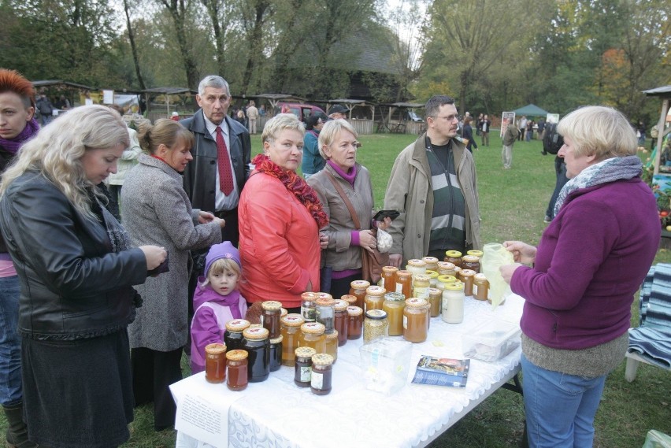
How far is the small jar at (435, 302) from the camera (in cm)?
260.0
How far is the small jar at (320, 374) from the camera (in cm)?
178.6
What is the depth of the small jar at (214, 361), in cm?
184.6
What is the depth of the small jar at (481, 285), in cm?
288.3
